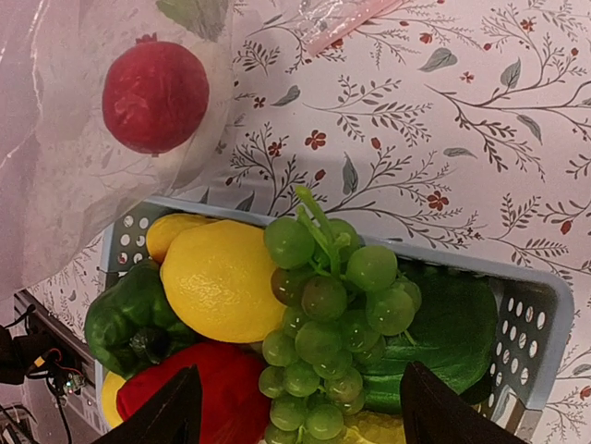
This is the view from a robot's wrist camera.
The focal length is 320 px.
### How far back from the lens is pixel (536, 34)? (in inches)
Roughly 7.0 in.

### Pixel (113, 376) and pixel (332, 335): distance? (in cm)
Close to 18.3 cm.

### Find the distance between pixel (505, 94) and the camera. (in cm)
Pixel (505, 94) sits about 19.0 cm away.

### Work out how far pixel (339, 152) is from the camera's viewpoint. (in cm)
Its depth is about 23.6 cm.

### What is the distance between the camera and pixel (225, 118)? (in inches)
It's 10.4 in away.

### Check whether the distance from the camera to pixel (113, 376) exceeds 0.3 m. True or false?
false

